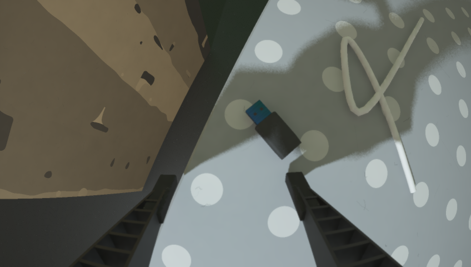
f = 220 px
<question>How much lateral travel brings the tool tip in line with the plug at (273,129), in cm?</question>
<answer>right by 2.6 centimetres</answer>
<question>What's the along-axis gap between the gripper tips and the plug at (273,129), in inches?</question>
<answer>0.5 inches</answer>
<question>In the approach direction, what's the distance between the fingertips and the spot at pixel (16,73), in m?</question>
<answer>0.135 metres</answer>
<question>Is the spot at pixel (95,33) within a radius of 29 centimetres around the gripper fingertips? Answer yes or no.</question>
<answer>no</answer>
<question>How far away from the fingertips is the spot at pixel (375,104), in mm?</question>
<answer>117 millimetres</answer>
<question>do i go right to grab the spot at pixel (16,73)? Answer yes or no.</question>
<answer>no</answer>
